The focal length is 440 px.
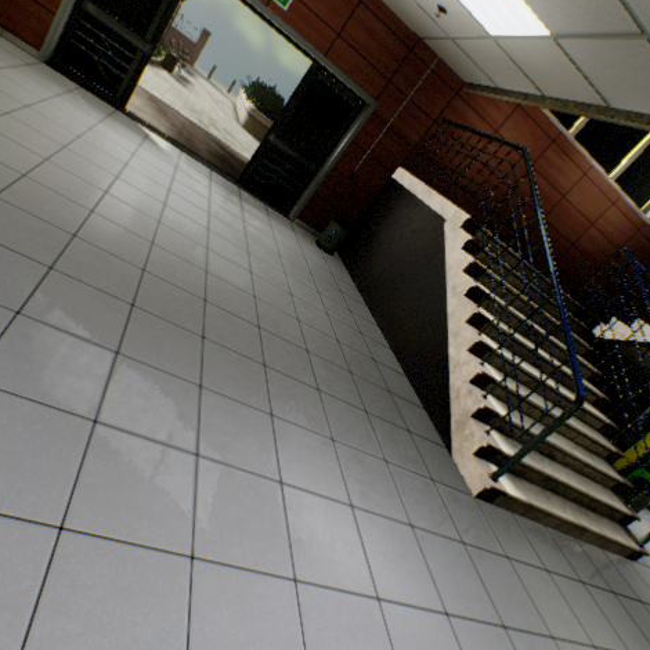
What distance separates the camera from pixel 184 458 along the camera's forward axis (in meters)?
2.11

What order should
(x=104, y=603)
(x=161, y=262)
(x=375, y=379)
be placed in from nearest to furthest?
1. (x=104, y=603)
2. (x=161, y=262)
3. (x=375, y=379)

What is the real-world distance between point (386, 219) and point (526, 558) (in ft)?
16.2

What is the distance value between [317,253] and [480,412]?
357cm

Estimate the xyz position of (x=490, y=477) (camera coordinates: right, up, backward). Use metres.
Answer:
(1.35, -1.25, -3.82)

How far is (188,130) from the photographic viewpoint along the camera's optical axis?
7737 mm

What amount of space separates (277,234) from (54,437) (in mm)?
4759

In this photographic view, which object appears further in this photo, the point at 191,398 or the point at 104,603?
the point at 191,398

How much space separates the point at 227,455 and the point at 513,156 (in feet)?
24.2

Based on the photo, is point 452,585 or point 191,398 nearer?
point 191,398

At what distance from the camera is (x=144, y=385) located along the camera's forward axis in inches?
90.3

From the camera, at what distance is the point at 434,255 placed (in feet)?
18.6

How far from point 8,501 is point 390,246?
5.77 metres

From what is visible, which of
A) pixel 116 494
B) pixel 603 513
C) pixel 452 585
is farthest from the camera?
pixel 603 513

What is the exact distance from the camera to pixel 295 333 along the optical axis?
3.98m

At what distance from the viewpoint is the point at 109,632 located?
141 centimetres

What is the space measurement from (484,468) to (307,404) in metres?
1.76

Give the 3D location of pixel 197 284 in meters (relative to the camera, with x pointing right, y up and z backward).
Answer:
(-1.04, 0.34, -3.51)

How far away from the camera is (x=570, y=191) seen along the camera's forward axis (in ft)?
26.8

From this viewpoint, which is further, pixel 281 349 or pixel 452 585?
pixel 281 349

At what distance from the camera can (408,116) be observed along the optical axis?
6.81 metres

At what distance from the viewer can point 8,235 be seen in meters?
2.47

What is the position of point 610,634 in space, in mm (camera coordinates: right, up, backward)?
(2073, -2240, -3496)
